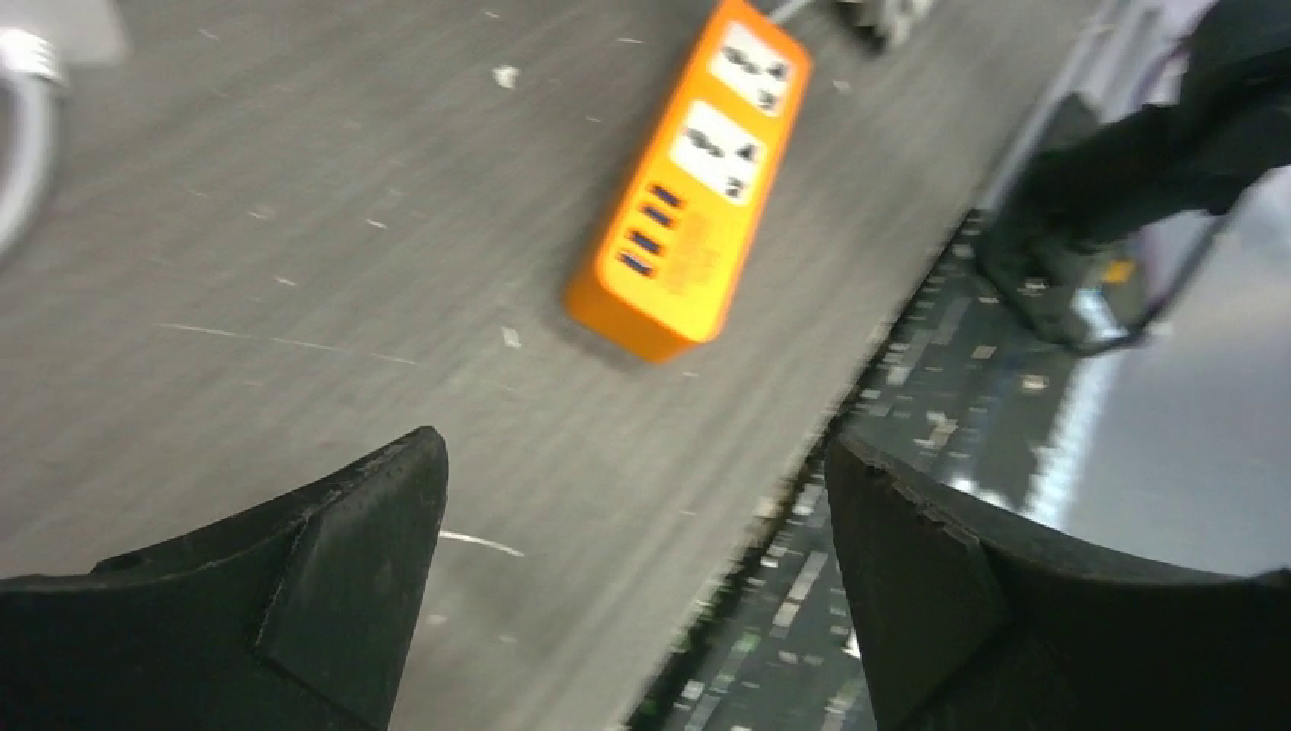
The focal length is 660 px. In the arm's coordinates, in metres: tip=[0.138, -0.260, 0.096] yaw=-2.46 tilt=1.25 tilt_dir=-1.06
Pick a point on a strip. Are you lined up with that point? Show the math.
Strip: at (693, 183)
Going straight down, the gripper lands at: (526, 496)
Offset right in the picture: about 0.045 m
Offset up in the picture: about 0.114 m
Picture right, in the arm's axes = (cos(yaw), sin(yaw)) = (cos(-2.46), sin(-2.46)) = (-0.777, -0.630)
Picture up, in the arm's axes = (-sin(yaw), cos(yaw)) = (0.630, -0.777)
Move = offset right * picture right + offset up * picture up = 0.045 * (-0.777, -0.630) + 0.114 * (0.630, -0.777) = (0.037, -0.117) m
Target = tip + move = (0.138, -0.260) + (0.037, -0.117) = (0.175, -0.377) m
Length of the move = sqrt(0.037^2 + (-0.117)^2) = 0.123 m
Lined up (within 0.02 m)? 0.123 >= 0.02, so no
